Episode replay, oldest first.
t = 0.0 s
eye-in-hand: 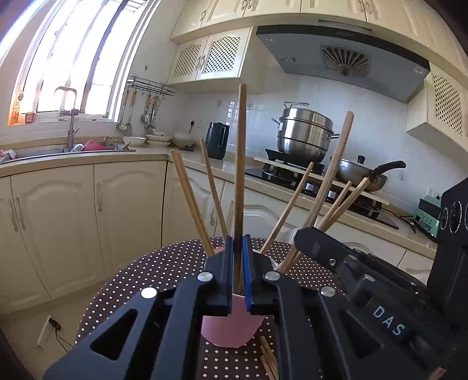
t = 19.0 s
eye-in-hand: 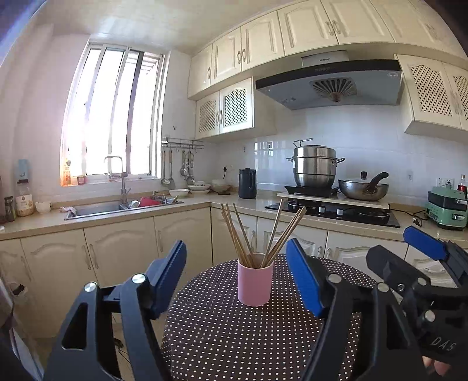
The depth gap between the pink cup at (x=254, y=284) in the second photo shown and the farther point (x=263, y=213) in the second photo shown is 61.9 cm.
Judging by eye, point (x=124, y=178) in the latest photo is 131.8 cm from the camera.
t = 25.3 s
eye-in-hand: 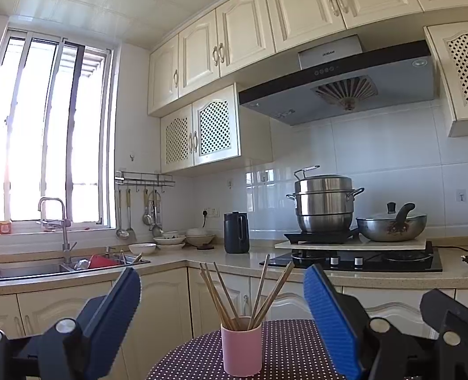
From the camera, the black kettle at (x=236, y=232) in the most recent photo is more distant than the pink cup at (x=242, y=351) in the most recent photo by 105.5 cm.
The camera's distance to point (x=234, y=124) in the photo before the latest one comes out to 141.5 cm.
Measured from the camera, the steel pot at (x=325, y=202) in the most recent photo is 113.6 cm away.
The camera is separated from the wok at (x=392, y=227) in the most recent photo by 88.2 cm.
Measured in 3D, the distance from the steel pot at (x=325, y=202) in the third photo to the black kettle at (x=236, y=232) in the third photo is 56.8 cm.
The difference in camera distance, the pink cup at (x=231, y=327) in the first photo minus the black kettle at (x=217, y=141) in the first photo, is -94.2 cm.
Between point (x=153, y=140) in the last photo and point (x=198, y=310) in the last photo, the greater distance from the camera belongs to point (x=153, y=140) in the last photo.
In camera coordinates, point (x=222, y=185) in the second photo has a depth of 176.6 cm.
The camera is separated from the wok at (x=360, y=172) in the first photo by 61.8 cm.
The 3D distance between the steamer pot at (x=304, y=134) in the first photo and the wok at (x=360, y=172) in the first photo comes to 31.1 cm.
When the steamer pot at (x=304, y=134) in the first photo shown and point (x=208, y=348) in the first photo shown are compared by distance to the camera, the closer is point (x=208, y=348) in the first photo shown.
